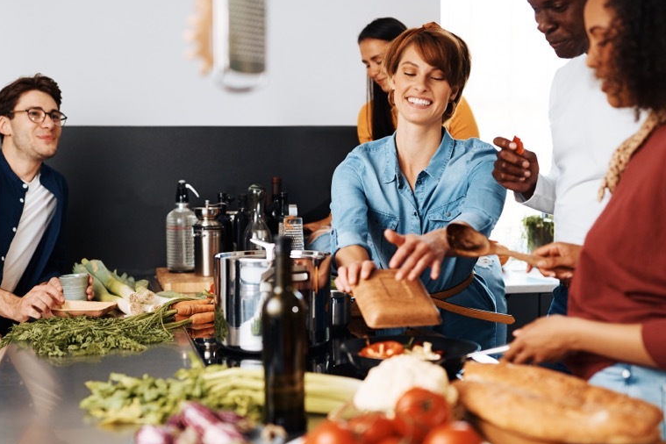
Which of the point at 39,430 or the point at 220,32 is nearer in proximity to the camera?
the point at 220,32

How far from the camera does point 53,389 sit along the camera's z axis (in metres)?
1.81

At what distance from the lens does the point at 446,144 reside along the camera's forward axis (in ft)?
8.47

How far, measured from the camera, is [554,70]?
4695 millimetres

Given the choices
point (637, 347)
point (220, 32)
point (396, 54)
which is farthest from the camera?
point (396, 54)

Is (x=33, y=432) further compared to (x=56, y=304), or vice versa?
(x=56, y=304)

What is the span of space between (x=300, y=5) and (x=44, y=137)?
52.9 inches

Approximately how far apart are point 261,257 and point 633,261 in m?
0.91

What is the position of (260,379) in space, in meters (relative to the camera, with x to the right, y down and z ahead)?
(-0.13, 0.28, 1.57)

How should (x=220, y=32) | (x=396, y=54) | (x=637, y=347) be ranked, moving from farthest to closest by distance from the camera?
(x=396, y=54) → (x=637, y=347) → (x=220, y=32)

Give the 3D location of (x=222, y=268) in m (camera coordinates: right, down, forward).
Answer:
(-0.25, 0.10, 2.03)

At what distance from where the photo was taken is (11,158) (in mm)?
3327

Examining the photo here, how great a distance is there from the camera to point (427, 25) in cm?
249

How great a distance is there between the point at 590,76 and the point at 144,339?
1307 mm

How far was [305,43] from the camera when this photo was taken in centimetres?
403

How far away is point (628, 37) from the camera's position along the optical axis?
1437 millimetres

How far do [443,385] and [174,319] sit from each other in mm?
1293

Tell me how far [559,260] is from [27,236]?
7.18 feet

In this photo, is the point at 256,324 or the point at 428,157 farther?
the point at 428,157

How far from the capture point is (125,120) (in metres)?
3.85

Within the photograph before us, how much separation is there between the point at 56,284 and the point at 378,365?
137 cm

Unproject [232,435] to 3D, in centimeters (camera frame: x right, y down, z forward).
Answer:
(-14, 30, 124)

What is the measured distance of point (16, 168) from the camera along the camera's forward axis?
3312mm
